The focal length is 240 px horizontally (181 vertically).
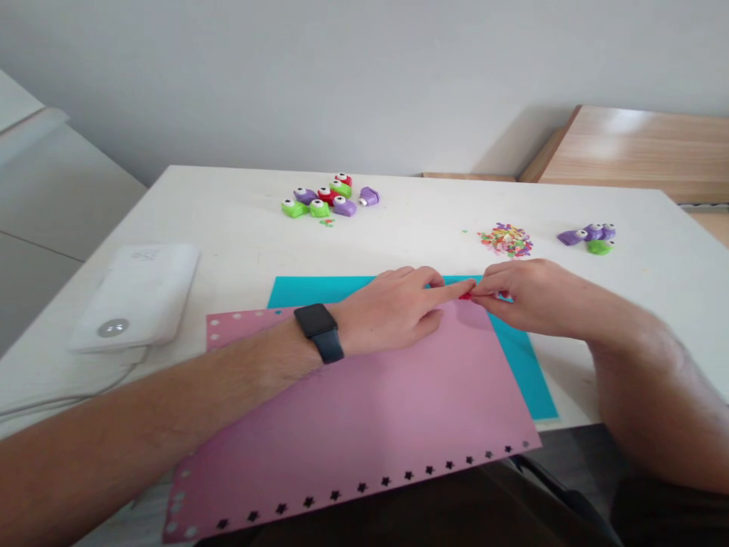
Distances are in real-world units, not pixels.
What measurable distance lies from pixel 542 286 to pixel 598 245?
27.7 centimetres

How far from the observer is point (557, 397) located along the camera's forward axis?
214 millimetres

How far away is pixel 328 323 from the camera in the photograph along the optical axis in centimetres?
19.4

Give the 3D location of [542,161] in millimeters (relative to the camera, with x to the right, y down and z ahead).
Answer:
(605, -508, 690)

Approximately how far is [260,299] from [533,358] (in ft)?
1.066

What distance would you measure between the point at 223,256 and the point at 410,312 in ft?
0.856

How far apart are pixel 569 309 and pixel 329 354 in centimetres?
19.1

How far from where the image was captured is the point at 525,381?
225 mm

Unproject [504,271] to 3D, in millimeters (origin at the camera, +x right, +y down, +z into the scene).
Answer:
(131, -2, 200)

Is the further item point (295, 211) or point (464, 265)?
point (295, 211)

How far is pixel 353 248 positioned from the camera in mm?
343

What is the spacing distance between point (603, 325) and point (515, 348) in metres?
0.120

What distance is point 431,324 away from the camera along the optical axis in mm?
243

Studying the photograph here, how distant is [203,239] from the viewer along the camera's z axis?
358 millimetres

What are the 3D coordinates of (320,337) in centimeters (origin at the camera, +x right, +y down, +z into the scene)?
(-3.1, 6.4, 19.0)

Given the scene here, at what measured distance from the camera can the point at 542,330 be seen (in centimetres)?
16.7

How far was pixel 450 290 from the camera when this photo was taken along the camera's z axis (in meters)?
0.230

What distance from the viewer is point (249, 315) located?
0.929 feet

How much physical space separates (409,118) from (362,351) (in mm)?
1019
